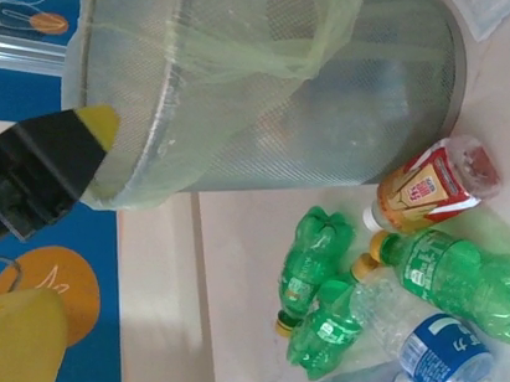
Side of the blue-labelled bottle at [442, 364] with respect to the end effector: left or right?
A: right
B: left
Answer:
A
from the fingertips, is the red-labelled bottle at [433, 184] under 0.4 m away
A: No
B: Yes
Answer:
B
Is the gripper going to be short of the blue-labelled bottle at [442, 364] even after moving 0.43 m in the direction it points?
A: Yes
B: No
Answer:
B
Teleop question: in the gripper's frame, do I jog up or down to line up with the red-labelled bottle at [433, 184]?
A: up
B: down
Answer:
B
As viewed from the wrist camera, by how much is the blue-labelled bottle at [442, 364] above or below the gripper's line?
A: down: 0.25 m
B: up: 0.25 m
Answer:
A
